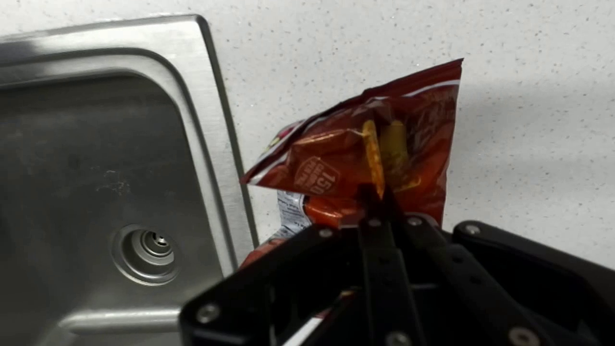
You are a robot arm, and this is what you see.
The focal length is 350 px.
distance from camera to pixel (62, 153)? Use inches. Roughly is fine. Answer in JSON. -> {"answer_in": 20}
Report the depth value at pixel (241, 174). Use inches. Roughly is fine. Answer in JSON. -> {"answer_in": 14}
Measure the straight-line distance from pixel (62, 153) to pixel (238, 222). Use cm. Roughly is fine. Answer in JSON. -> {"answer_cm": 32}
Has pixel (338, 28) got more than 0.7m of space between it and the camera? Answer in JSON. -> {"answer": false}
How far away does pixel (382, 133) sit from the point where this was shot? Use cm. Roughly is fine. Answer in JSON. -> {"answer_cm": 16}
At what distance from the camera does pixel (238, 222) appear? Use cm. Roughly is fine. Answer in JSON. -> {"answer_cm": 37}
